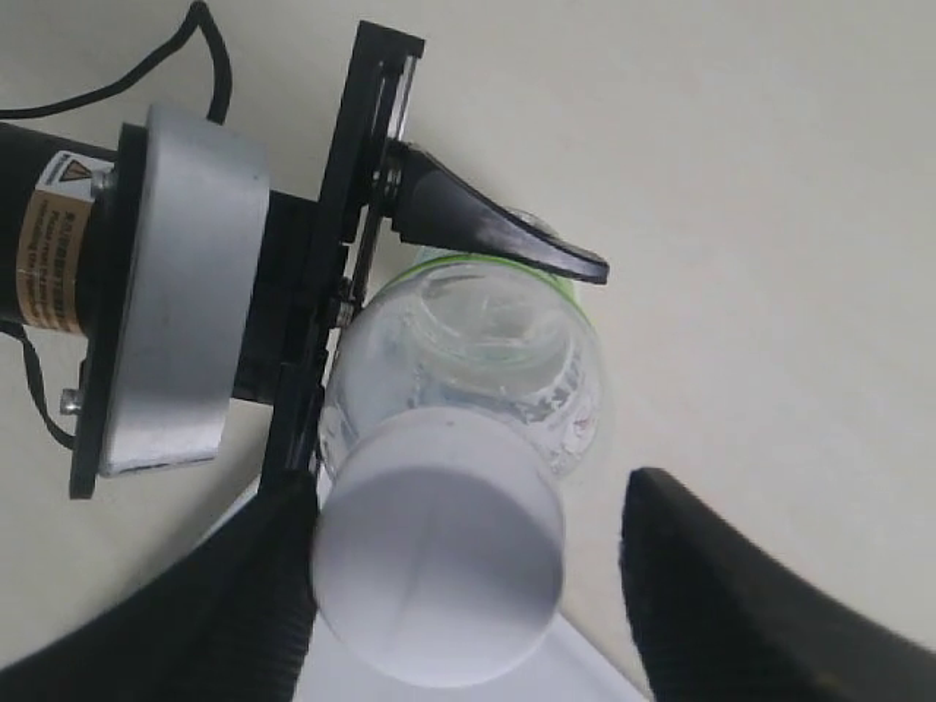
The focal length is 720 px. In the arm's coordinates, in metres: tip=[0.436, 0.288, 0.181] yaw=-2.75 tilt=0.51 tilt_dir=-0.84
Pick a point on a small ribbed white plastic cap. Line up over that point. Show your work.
Small ribbed white plastic cap: pixel (440, 562)
Where the gripper would land: (475, 522)
Gap right in the picture: about 0.000 m
Gap up in the picture: about -0.001 m
Picture right, in the arm's axes = (cos(yaw), sin(yaw)) = (cos(-2.75), sin(-2.75)) = (-0.924, -0.382)
Picture up, in the arm's axes = (-sin(yaw), cos(yaw)) = (0.382, -0.924)
Move = gap right * picture right + gap up * picture up = 0.000 * (-0.924, -0.382) + (-0.001) * (0.382, -0.924) = (0.000, 0.001) m
New position = tip + move = (0.436, 0.288) + (0.000, 0.001) = (0.436, 0.289) m
Distance to move = sqrt(0.000^2 + 0.001^2) = 0.001 m
Lined up already (within 0.02 m)? 0.001 < 0.02, so yes
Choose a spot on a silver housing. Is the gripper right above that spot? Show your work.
Silver housing: pixel (168, 293)
Where the gripper would land: (475, 522)
Gap right in the picture: about -0.055 m
Gap up in the picture: about 0.038 m
Picture right, in the arm's axes = (cos(yaw), sin(yaw)) = (cos(-2.75), sin(-2.75)) = (-0.924, -0.382)
Picture up, in the arm's axes = (-sin(yaw), cos(yaw)) = (0.382, -0.924)
Move = gap right * picture right + gap up * picture up = -0.055 * (-0.924, -0.382) + 0.038 * (0.382, -0.924) = (0.065, -0.014) m
New position = tip + move = (0.436, 0.288) + (0.065, -0.014) = (0.501, 0.274) m
Distance to move = sqrt(0.065^2 + (-0.014)^2) = 0.066 m
Lined up (within 0.02 m)? 0.066 >= 0.02, so no
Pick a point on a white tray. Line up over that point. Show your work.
White tray: pixel (593, 680)
Where the gripper would land: (475, 522)
Gap right in the picture: about 0.021 m
Gap up in the picture: about -0.092 m
Picture right, in the arm's axes = (cos(yaw), sin(yaw)) = (cos(-2.75), sin(-2.75)) = (-0.924, -0.382)
Picture up, in the arm's axes = (-sin(yaw), cos(yaw)) = (0.382, -0.924)
Move = gap right * picture right + gap up * picture up = 0.021 * (-0.924, -0.382) + (-0.092) * (0.382, -0.924) = (-0.055, 0.077) m
New position = tip + move = (0.436, 0.288) + (-0.055, 0.077) = (0.381, 0.365) m
Distance to move = sqrt((-0.055)^2 + 0.077^2) = 0.095 m
Lined up already (within 0.02 m)? 0.095 >= 0.02, so no
